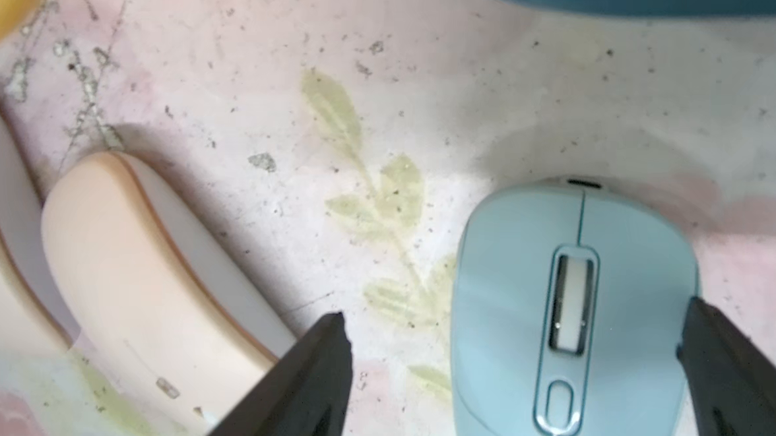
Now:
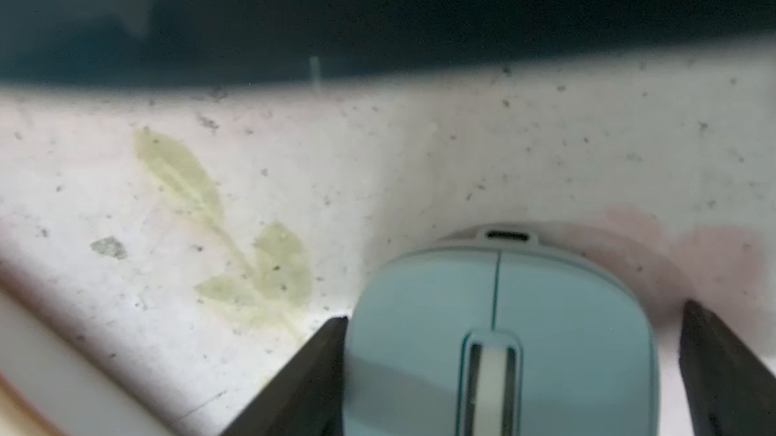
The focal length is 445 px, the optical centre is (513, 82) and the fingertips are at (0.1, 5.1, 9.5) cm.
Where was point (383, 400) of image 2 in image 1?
[488, 293]
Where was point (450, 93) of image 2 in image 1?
[561, 65]
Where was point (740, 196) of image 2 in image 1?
out of view
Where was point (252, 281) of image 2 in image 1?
[374, 201]
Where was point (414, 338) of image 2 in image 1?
[513, 249]
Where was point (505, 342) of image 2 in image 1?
[586, 255]
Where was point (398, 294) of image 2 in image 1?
[502, 216]
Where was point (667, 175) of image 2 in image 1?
[728, 149]
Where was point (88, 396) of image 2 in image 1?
[234, 278]
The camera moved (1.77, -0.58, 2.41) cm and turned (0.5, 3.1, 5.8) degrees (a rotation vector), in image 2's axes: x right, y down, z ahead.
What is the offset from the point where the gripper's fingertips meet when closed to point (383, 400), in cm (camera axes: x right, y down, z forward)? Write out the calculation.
Same point in image 1: (488, 293)
Lens distortion: small
Without the rotation = (488, 293) rotated by (-0.5, -3.1, -5.8) degrees = (485, 301)
Disparity in x = 485 - 383 = 102 px
Pixels from centre = 485 - 513 = -28 px
Depth = (focal length × move right - pixels from centre × move ahead) / disparity = (445 × 1.77 - (-28) × 2.41) / 102 = (787.65 - (-67.48)) / 102 = 855.13 / 102 = 8.4 cm
Right of the camera ≈ -2.5 cm
Down from the camera ≈ 5.6 cm
Offset = (right, down, depth) - fingertips = (-2.5, 5.6, 8.4) - (0.1, 5.1, 9.5) = (-2.6, 0.5, -1.1) cm
Would the fingertips close on that exact spot? maybe
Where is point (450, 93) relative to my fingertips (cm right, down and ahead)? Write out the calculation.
Same point in image 1: (561, 65)
Lens distortion: small
Without the rotation = (561, 65) rotated by (-0.5, -3.1, -5.8) degrees = (535, 65)
Disparity in x = 535 - 450 = 85 px
Pixels from centre = 535 - 513 = 22 px
Depth = (focal length × move right - pixels from centre × move ahead) / disparity = (445 × 1.77 - 22 × 2.41) / 85 = (787.65 - 53.02) / 85 = 734.63 / 85 = 8.6 cm
Right of the camera = (x - centre x) × depth / focal length = (450 - 513) × 8.6 / 445 = -1.2 cm
Down from the camera = (y - centre y) × depth / focal length = (93 - 82) × 8.6 / 445 = 0.2 cm
Offset = (right, down, depth) - fingertips = (-1.2, 0.2, 8.6) - (0.1, 5.1, 9.5) = (-1.3, -4.9, -0.9) cm
Would the fingertips close on that exact spot? no
